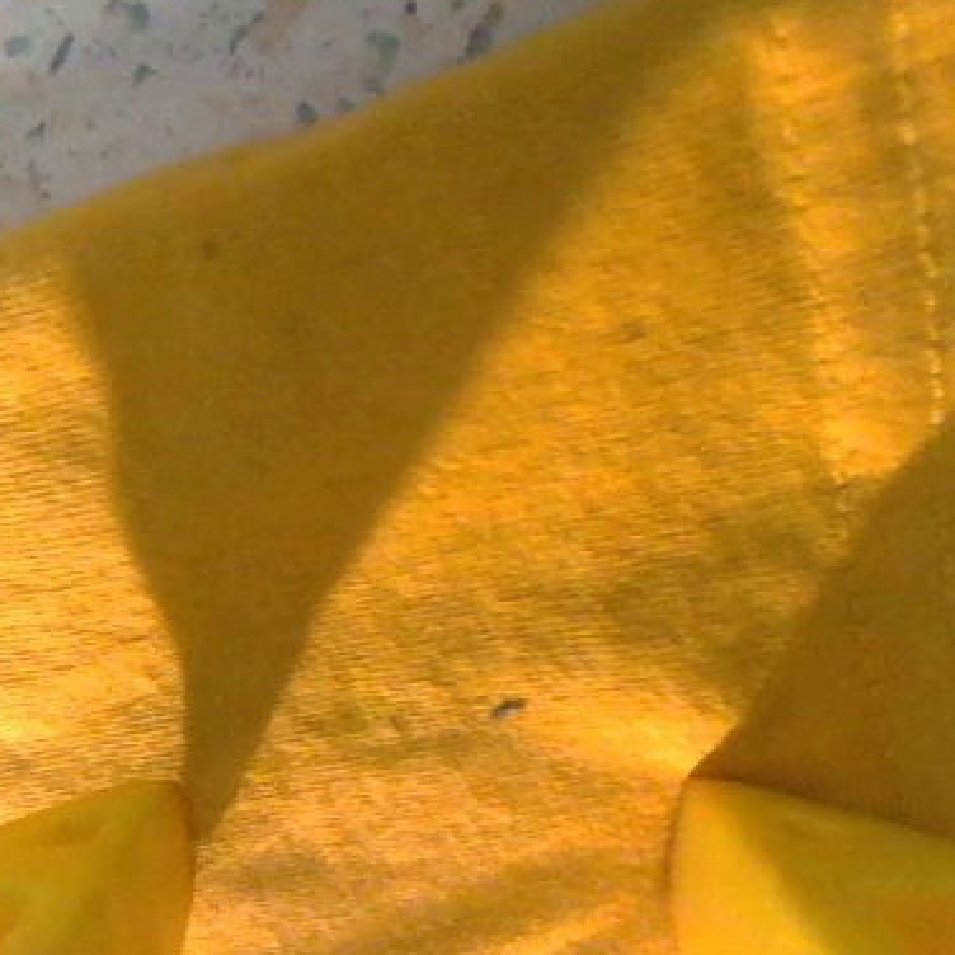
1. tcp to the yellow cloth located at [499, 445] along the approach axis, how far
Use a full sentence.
Depth-wise, along the approach, the yellow cloth located at [499, 445] lies in front of the fingers by 0.5 centimetres.
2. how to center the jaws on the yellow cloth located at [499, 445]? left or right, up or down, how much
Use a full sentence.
Lining up the fingers on the yellow cloth located at [499, 445] means moving them 0.5 centimetres right and 3.8 centimetres up.
